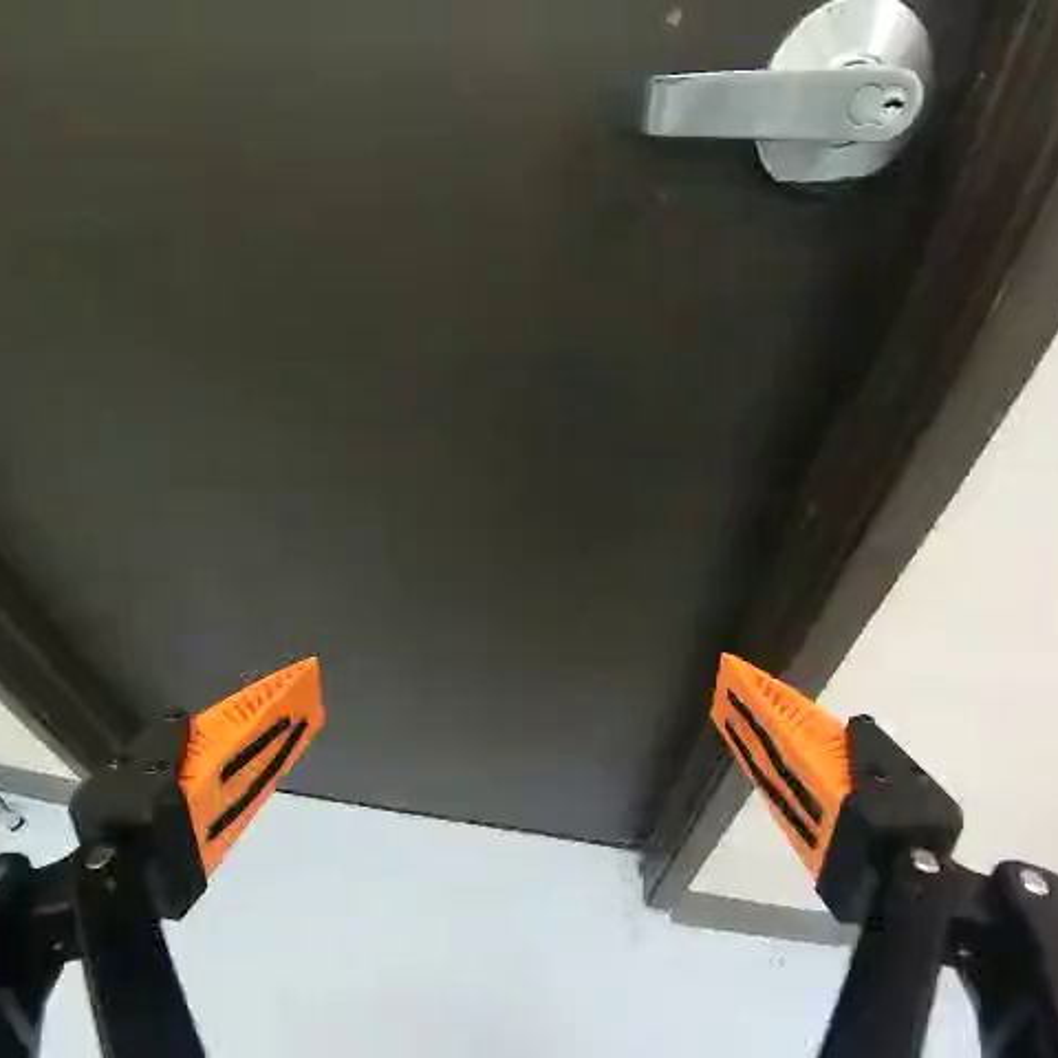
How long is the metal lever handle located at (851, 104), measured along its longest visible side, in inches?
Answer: Roughly 4.7 inches.
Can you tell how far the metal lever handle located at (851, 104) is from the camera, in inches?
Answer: Roughly 8.9 inches.
